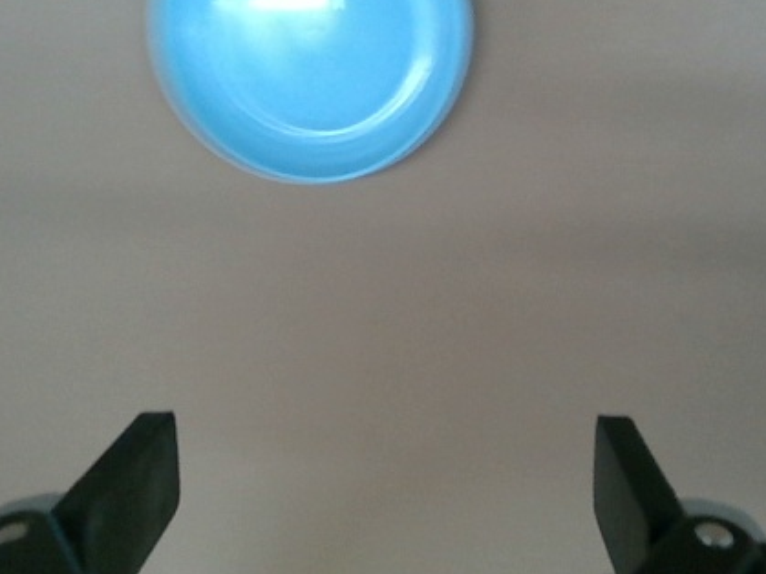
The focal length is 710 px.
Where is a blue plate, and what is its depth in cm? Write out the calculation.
Location: (311, 21)
Opposite edges: (148, 22), (472, 22)
Apparent span = 472 - 148 = 324 px
True span ~ 20.6 cm
Depth = focal length * true span / apparent span = 710 * 20.6 / 324 = 45.1 cm
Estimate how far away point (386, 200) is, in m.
0.50
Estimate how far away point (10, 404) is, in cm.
54.1
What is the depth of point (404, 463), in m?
0.54
